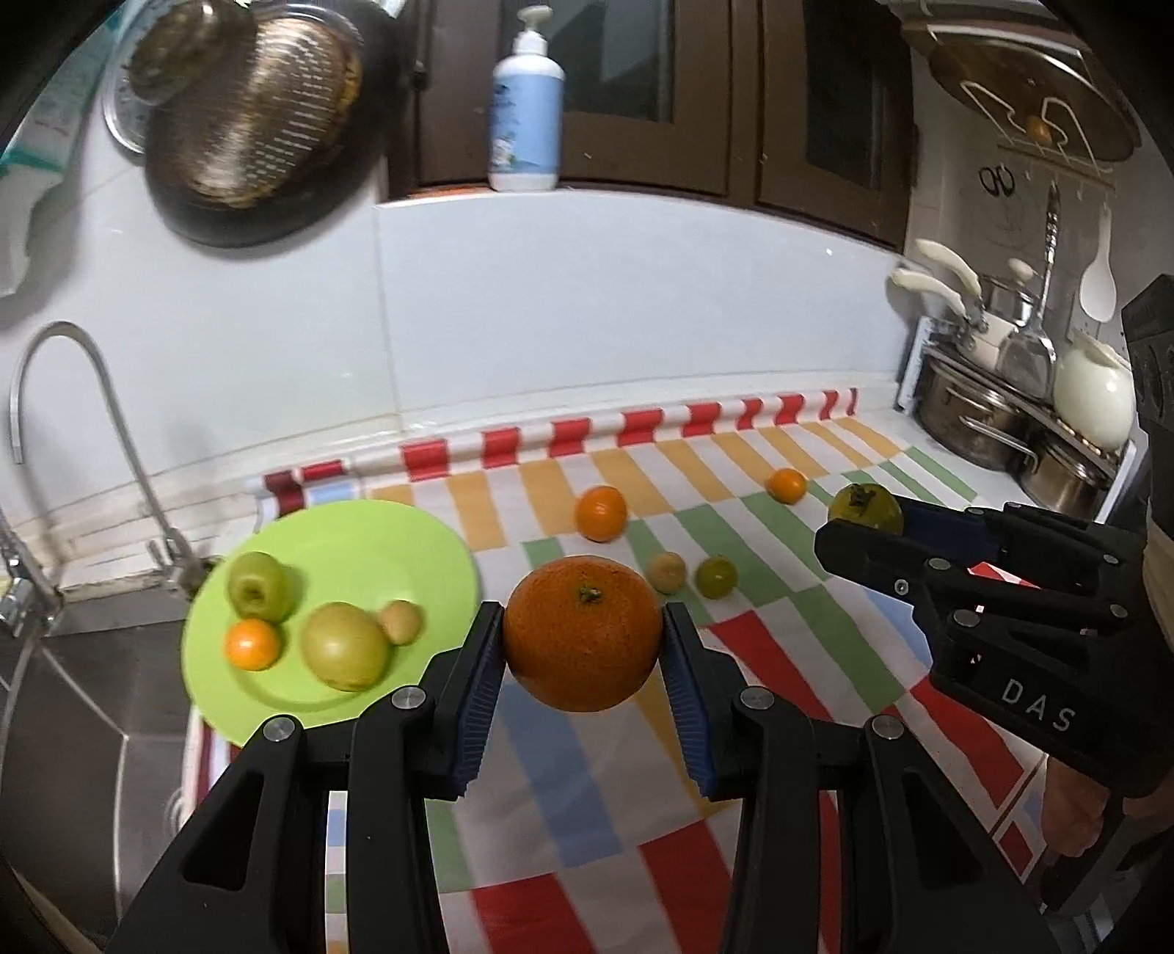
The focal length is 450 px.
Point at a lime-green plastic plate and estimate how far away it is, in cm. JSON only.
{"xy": [368, 555], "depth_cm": 31.0}
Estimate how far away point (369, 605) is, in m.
0.273
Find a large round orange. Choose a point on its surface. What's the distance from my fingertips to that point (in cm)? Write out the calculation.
Where the fingertips would meet: pixel (581, 616), depth ≈ 13.1 cm
Large round orange: pixel (580, 637), depth ≈ 9.8 cm
Forward = object depth - fingertip depth = 9.8 - 13.1 = -3.3 cm
Right of the fingertips ≈ 0.0 cm
Down from the fingertips ≈ -0.4 cm
Straight-line distance = √(forward² + right² + down²) = √((-3.3)² + 0.0² + (-0.4)²) = 3.3 cm
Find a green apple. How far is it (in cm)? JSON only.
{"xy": [258, 581], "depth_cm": 23.1}
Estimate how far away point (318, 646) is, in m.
0.198
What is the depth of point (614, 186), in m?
0.379
